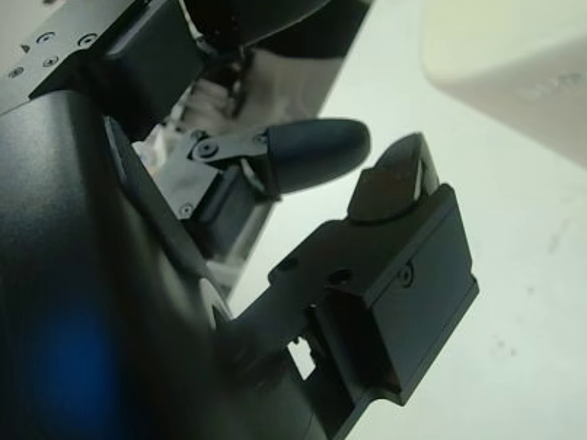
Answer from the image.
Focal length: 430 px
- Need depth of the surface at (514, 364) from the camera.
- about 272 millimeters
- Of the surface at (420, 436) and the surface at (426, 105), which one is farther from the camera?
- the surface at (426, 105)
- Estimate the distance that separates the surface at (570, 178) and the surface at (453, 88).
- about 155 millimeters
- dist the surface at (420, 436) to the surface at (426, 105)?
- about 273 millimeters
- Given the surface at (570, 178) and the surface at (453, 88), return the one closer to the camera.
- the surface at (453, 88)
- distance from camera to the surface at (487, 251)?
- about 310 millimeters
